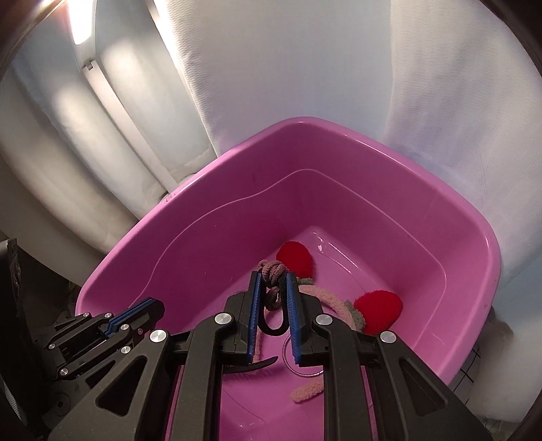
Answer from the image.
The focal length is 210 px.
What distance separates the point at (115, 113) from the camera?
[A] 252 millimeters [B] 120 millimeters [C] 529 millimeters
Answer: [A]
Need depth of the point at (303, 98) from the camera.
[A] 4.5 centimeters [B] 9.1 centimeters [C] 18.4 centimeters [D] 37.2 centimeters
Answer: [C]
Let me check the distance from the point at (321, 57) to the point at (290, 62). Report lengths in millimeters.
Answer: 29 millimeters.
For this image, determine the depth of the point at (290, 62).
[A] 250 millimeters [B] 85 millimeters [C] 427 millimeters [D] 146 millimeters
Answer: [D]
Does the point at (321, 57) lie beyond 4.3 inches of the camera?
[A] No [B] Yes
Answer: [B]
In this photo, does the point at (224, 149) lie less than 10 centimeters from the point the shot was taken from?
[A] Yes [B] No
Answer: [B]
